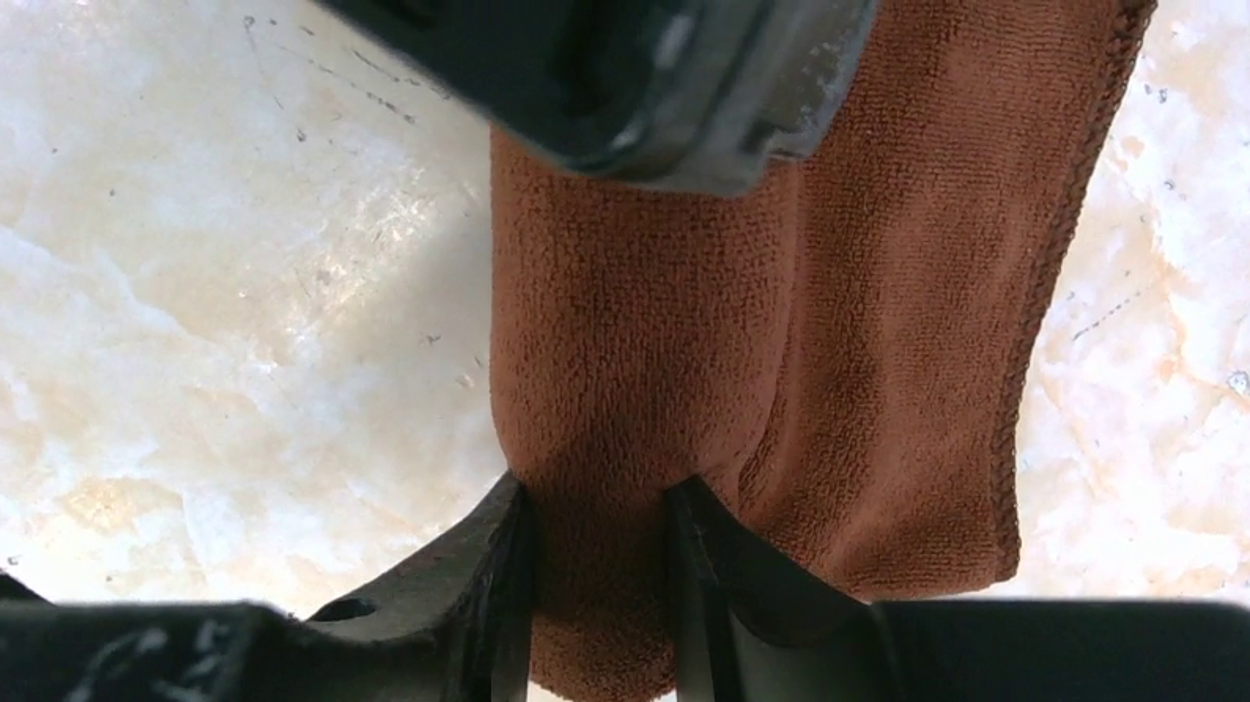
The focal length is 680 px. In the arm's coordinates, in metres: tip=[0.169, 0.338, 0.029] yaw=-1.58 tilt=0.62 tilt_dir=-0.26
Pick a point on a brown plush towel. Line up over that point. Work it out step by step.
Brown plush towel: at (772, 339)
Going straight down, the gripper lands at: (609, 476)
Gap right in the image ~ 0.030 m
Gap up in the image ~ 0.032 m
Image right, in the arm's axes = (cos(yaw), sin(yaw)) = (cos(-1.58), sin(-1.58)) = (-0.009, -1.000)
Image up, in the arm's axes = (-sin(yaw), cos(yaw)) = (1.000, -0.009)
Move = gap right * image right + gap up * image up = 0.030 * (-0.009, -1.000) + 0.032 * (1.000, -0.009) = (0.032, -0.030) m
Target = tip + move = (0.169, 0.338) + (0.032, -0.030) = (0.201, 0.308) m
Length of the move = sqrt(0.032**2 + (-0.030)**2) = 0.044 m
Already lined up (within 0.02 m)? 0.044 >= 0.02, so no
